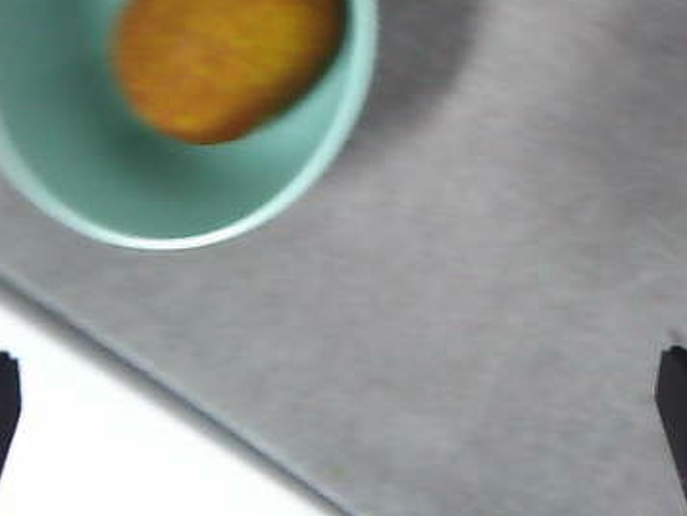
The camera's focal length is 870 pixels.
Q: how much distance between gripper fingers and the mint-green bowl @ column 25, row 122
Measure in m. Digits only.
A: 0.17
